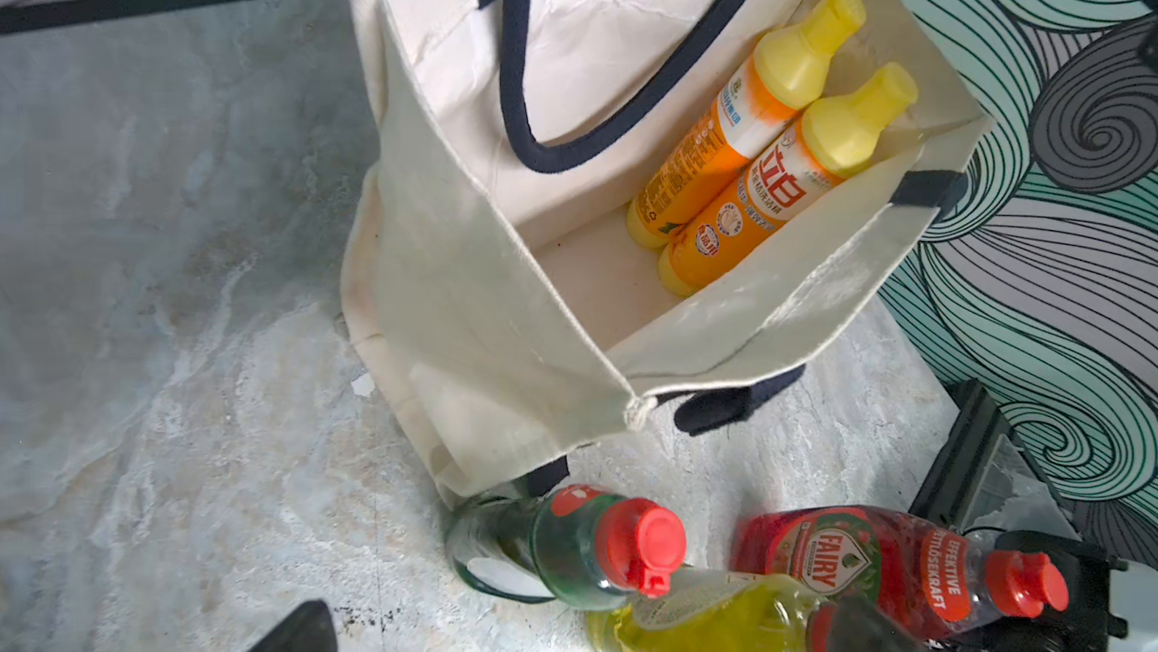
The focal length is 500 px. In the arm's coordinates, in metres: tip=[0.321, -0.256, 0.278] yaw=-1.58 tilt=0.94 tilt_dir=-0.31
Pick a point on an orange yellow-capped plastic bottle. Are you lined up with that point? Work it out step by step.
Orange yellow-capped plastic bottle: pixel (779, 80)
Where the gripper would land, going straight down: (426, 582)
Gap right in the image ~ 0.174 m
Gap up in the image ~ 0.287 m
Image right, in the arm's axes = (cos(yaw), sin(yaw)) = (cos(-1.58), sin(-1.58)) = (-0.009, -1.000)
Image up, in the arm's axes = (-sin(yaw), cos(yaw)) = (1.000, -0.009)
Move = gap right * image right + gap up * image up = 0.174 * (-0.009, -1.000) + 0.287 * (1.000, -0.009) = (0.285, -0.177) m
Target = tip + move = (0.321, -0.256) + (0.285, -0.177) = (0.606, -0.433) m
Length of the move = sqrt(0.285**2 + (-0.177)**2) = 0.335 m
Lined up (within 0.02 m)? 0.335 >= 0.02, so no
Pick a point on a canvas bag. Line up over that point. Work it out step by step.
Canvas bag: pixel (523, 336)
Where the gripper would land, going straight down: (426, 582)
Gap right in the image ~ -0.003 m
Gap up in the image ~ 0.069 m
Image right, in the arm's axes = (cos(yaw), sin(yaw)) = (cos(-1.58), sin(-1.58)) = (-0.009, -1.000)
Image up, in the arm's axes = (-sin(yaw), cos(yaw)) = (1.000, -0.009)
Move = gap right * image right + gap up * image up = -0.003 * (-0.009, -1.000) + 0.069 * (1.000, -0.009) = (0.069, 0.002) m
Target = tip + move = (0.321, -0.256) + (0.069, 0.002) = (0.390, -0.254) m
Length of the move = sqrt(0.069**2 + 0.002**2) = 0.069 m
Lined up before the move (within 0.02 m)? 0.069 >= 0.02, so no
